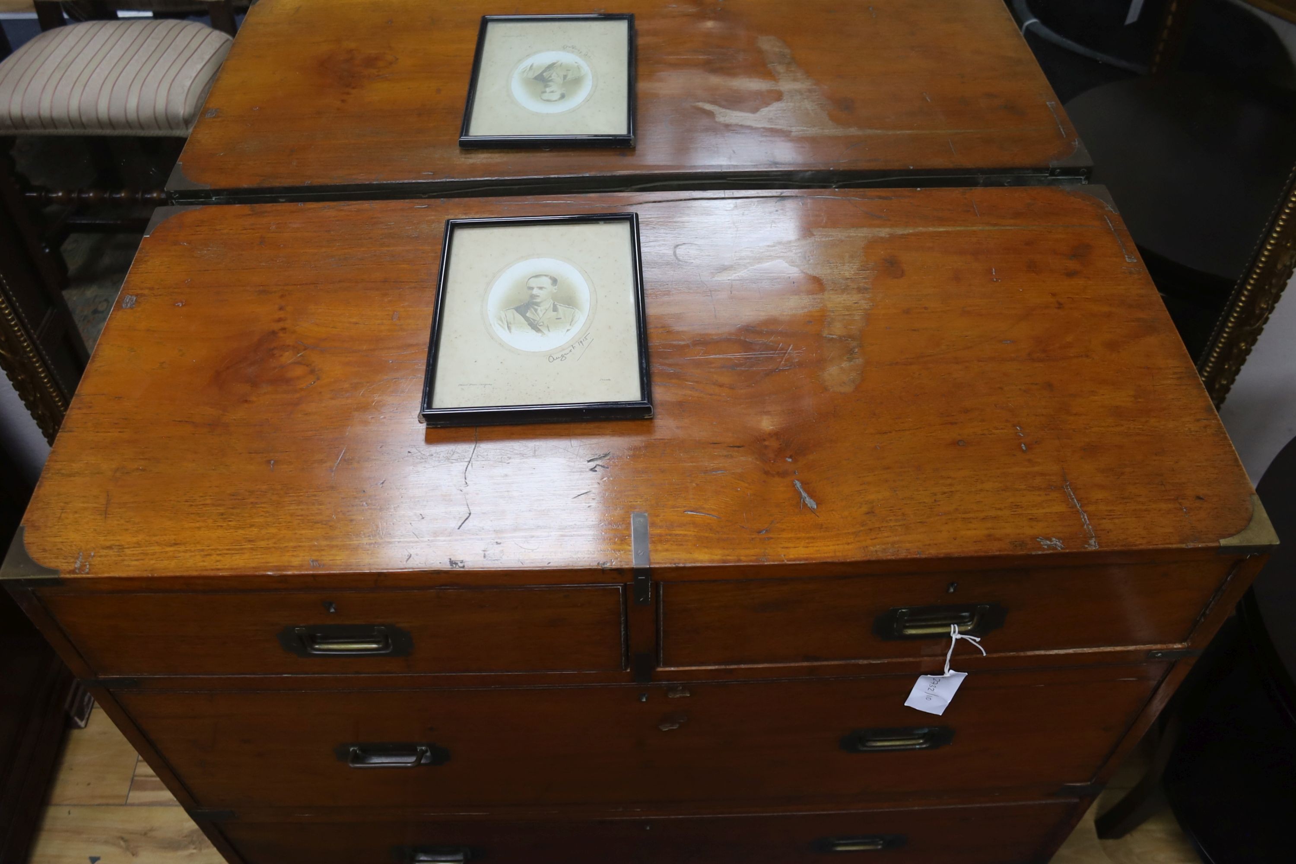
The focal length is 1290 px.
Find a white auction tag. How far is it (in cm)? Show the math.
Location: (941, 684)
Edge pixels: (920, 710), (971, 636)
Apparent size = √((971 − 920)² + (710 − 636)²) = 90 px
Physical size ≈ 8.2 cm
Distance from the camera = focal length × physical size / apparent size = 1290 × 8.2 / 90 = 117.5 cm
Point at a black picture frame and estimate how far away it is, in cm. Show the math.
Location: (541, 410)
Edge pixels: (419, 412), (642, 283)
Apparent size = √((642 − 419)² + (412 − 283)²) = 258 px
Physical size ≈ 22.3 cm
Distance from the camera = focal length × physical size / apparent size = 1290 × 22.3 / 258 = 111.5 cm
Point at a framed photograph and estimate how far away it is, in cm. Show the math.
Location: (538, 322)
Edge pixels: (424, 392), (639, 262)
Apparent size = √((639 − 424)² + (392 − 262)²) = 251 px
Physical size ≈ 22.9 cm
Distance from the camera = focal length × physical size / apparent size = 1290 × 22.9 / 251 = 117.7 cm
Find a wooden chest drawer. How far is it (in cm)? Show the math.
Location: (638, 742)
Edge pixels: (163, 750), (1143, 703)
Apparent size = √((1143 − 163)² + (750 − 703)²) = 981 px
Physical size ≈ 95.1 cm
Distance from the camera = focal length × physical size / apparent size = 1290 × 95.1 / 981 = 125.1 cm
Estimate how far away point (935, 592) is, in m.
1.082
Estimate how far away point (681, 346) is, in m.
1.172
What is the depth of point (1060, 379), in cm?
114.8
